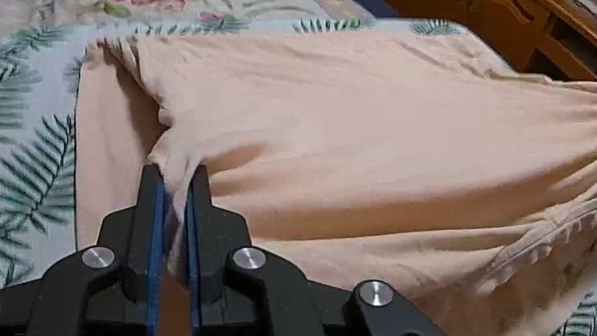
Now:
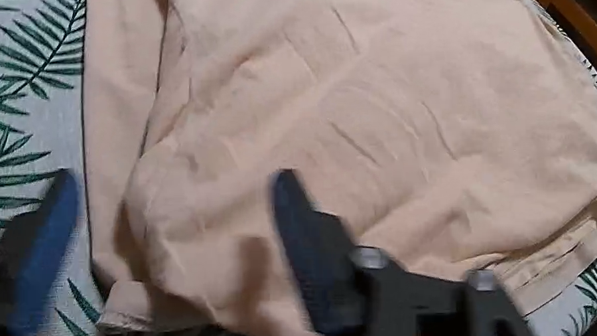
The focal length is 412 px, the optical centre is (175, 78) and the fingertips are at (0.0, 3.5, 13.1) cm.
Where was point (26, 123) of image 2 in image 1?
[29, 255]
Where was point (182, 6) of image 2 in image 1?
[165, 133]
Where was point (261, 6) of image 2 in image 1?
[240, 126]
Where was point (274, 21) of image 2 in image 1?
[253, 141]
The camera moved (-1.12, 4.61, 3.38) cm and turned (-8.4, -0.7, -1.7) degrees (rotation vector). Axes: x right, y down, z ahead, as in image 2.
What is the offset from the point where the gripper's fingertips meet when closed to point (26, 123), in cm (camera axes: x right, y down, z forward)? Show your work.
Match in image 1: (29, 255)
Lens distortion: too large to triangulate
Depth by eye ≈ 19.4 cm
Right of the camera ≈ -7.4 cm
Down from the camera ≈ 2.2 cm
From the fingertips = (right, down, depth) - fingertips = (-7.4, 2.2, 19.4) - (0.0, 3.5, 13.1) = (-7.4, -1.3, 6.3) cm
Between the fingers? no
